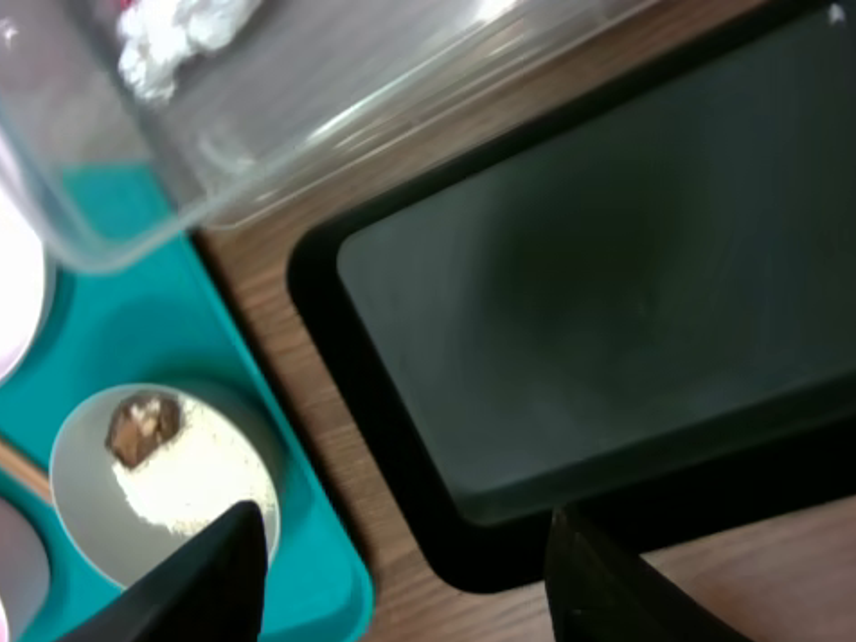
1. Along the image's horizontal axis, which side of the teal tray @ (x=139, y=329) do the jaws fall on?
Right.
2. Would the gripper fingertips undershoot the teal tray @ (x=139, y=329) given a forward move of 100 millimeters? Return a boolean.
True
